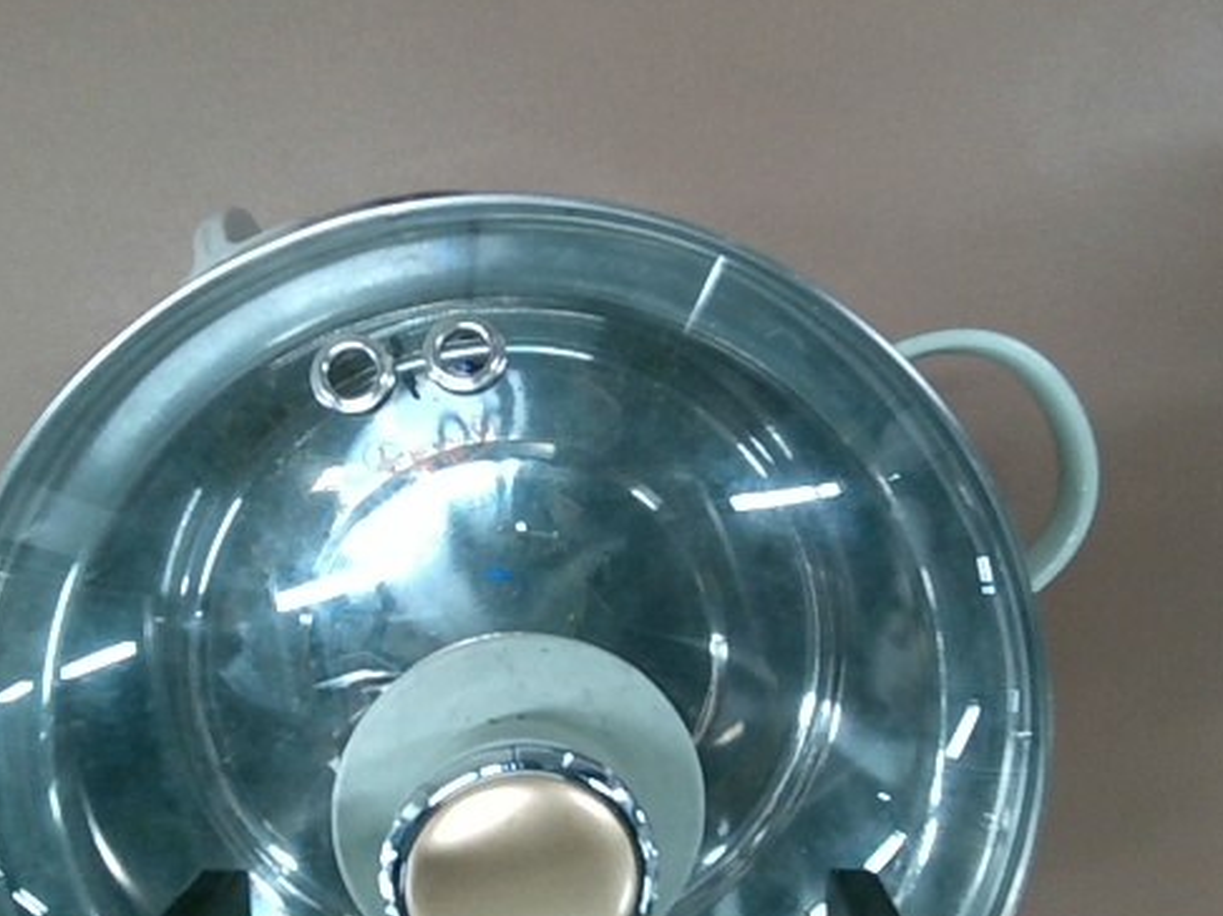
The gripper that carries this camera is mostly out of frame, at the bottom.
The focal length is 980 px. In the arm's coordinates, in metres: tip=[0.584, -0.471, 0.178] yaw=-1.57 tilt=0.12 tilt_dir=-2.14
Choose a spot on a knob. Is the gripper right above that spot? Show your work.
Knob: at (519, 887)
Going straight down, the gripper lands at: (540, 890)
Error right in the image ≈ -0.004 m
Error up in the image ≈ 0.003 m
Image right, in the arm's axes = (cos(yaw), sin(yaw)) = (cos(-1.57), sin(-1.57)) = (0.001, -1.000)
Image up, in the arm's axes = (-sin(yaw), cos(yaw)) = (1.000, 0.001)
Move = error right × image right + error up × image up = -0.004 × (0.001, -1.000) + 0.003 × (1.000, 0.001) = (0.003, 0.004) m
Goal = tip + move = (0.584, -0.471) + (0.003, 0.004) = (0.587, -0.467) m
Distance to move = √(0.003² + 0.004²) = 0.005 m
Lined up (within 0.02 m)? 0.005 < 0.02, so yes
